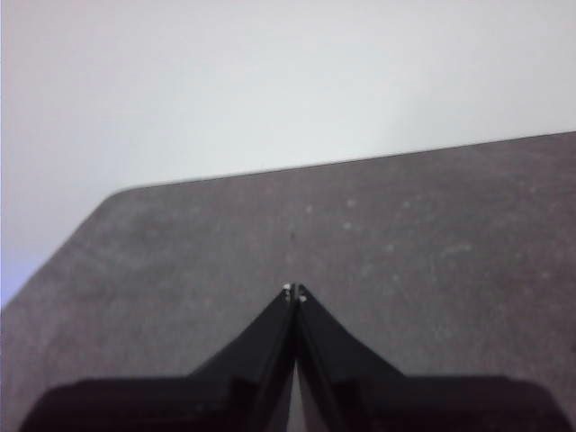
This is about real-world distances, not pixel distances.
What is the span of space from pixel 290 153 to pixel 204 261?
32.5 centimetres

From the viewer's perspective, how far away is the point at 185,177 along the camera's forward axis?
78.2cm

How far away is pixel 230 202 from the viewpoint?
27.05 inches

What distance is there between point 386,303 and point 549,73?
60.8 cm

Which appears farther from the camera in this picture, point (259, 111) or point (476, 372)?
point (259, 111)

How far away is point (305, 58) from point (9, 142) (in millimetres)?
546

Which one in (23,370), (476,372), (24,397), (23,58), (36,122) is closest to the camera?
(476,372)

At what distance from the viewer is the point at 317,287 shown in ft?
1.473

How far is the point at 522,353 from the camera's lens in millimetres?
338

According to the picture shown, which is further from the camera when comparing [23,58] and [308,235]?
[23,58]

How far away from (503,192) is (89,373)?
1.882 feet

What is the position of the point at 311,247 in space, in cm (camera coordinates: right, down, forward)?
(2.2, 3.9, 52.6)

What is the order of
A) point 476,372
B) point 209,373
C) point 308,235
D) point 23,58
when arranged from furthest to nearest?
point 23,58 > point 308,235 > point 476,372 > point 209,373

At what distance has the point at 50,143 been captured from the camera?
0.736m

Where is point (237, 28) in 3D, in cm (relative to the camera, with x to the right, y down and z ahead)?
(-9.5, -31.1, 67.8)

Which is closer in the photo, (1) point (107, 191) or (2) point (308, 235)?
(2) point (308, 235)

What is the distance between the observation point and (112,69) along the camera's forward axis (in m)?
0.692

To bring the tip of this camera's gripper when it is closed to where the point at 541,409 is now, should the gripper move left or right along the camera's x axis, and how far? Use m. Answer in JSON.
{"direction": "right", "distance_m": 0.032}

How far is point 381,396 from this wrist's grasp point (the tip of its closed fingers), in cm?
7.9

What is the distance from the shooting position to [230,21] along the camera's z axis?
0.674 meters

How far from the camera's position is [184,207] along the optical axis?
689 millimetres

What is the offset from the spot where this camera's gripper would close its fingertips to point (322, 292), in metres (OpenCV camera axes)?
(0.030, 0.055, 0.305)

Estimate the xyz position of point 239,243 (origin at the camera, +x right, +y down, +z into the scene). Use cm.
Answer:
(-7.5, 3.7, 55.7)

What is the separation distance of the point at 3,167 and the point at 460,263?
30.99 inches

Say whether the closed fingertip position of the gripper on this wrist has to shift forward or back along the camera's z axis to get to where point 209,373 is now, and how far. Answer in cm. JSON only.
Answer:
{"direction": "back", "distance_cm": 5.4}

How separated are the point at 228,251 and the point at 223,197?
7.55 inches

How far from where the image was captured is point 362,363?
0.276ft
